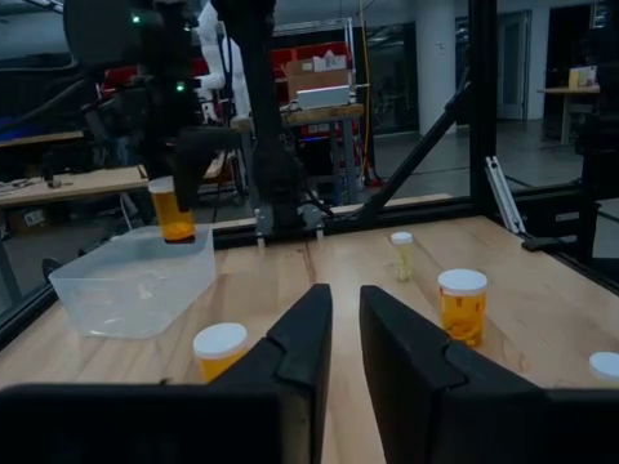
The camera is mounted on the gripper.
Can you measure pixel x=378, y=438 to pixel x=314, y=58 (cm)? Number only. -> 323.1
How far off is pixel x=314, y=58 from whoever took this picture (cm)? Number only. -> 318.5
How far from the camera would you say pixel x=378, y=438 is (cm)? Number only. -> 31.3
Which one's further back, pixel x=444, y=398 or pixel x=506, y=250? -> pixel x=506, y=250
